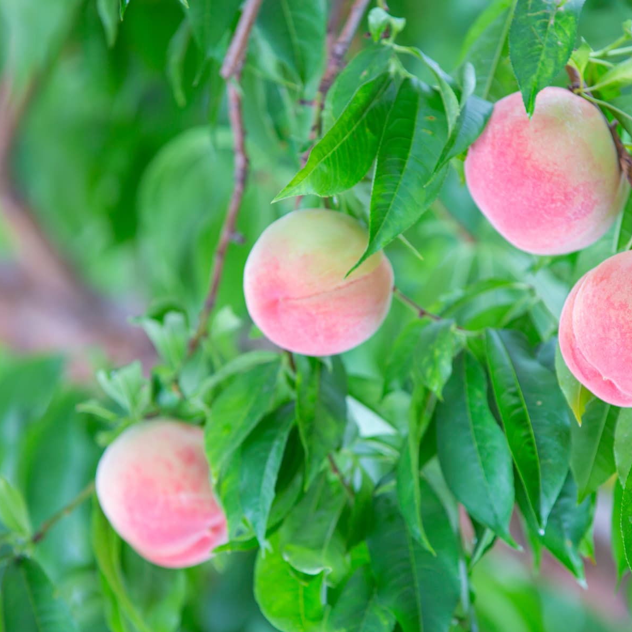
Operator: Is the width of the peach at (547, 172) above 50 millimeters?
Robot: yes
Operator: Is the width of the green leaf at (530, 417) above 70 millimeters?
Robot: no
